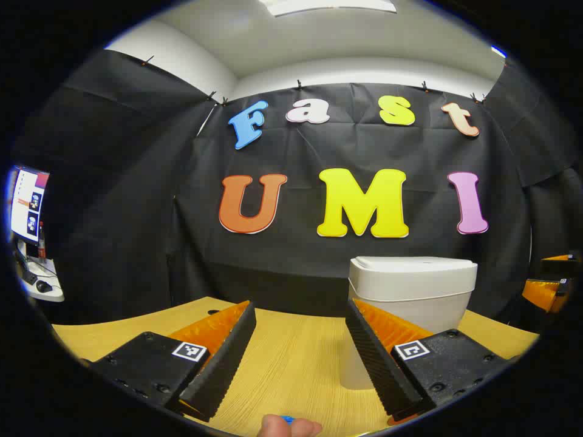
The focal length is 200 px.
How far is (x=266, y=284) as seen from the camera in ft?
2.144

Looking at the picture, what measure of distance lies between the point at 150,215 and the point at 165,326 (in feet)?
1.851

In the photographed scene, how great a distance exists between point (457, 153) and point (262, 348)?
1.060 metres

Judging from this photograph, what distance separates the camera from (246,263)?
26.95 inches

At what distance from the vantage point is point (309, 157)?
2.428ft

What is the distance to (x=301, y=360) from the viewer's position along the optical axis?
314mm

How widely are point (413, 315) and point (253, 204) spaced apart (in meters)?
0.670

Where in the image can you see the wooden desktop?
(288, 363)

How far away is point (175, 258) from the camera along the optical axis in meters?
0.763

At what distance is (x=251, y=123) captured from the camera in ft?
2.887

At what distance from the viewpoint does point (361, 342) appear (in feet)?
0.305

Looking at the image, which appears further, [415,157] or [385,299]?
[415,157]

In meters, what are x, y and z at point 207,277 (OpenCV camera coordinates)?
(-0.346, 0.269, 0.713)

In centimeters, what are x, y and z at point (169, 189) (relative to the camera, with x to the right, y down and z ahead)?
(-59.2, -16.2, 79.5)

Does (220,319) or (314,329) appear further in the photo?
(314,329)

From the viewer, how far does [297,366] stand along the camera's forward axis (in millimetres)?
288

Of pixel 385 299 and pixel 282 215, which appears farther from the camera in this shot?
pixel 282 215

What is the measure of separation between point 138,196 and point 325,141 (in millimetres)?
854
